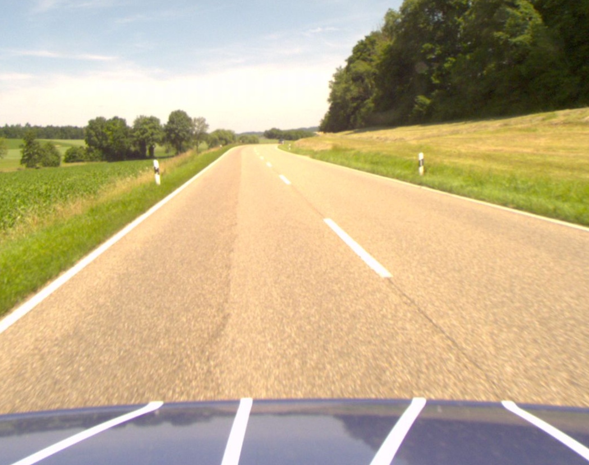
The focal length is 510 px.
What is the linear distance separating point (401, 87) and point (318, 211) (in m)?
70.6

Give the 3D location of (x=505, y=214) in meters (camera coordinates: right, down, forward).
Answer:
(4.01, -0.43, 10.41)

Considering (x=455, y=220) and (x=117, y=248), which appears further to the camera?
(x=455, y=220)

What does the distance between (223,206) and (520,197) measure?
22.4ft

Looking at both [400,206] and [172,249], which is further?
[400,206]

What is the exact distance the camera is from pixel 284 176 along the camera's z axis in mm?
20722

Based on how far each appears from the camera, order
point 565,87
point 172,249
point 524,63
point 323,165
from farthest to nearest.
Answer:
point 524,63 → point 565,87 → point 323,165 → point 172,249

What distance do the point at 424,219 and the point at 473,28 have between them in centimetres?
5530

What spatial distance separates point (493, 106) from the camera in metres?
53.8

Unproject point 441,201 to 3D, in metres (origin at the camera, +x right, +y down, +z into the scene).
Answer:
(3.37, -0.80, 12.44)

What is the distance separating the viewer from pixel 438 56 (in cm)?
6759

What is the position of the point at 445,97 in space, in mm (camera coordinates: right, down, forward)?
(19051, -17538, 65453)

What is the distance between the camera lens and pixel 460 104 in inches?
2376

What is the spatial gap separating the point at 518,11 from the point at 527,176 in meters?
38.4

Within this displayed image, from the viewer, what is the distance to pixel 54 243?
28.1 ft

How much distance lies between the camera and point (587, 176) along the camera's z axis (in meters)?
14.1

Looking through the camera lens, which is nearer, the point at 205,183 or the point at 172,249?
the point at 172,249

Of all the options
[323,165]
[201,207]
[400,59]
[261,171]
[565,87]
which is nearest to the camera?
[201,207]

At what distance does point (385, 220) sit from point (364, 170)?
13.1 metres

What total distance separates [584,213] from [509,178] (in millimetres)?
6495

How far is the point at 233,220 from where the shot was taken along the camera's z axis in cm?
1044

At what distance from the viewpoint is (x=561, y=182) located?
45.0ft

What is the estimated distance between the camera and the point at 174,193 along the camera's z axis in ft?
51.3
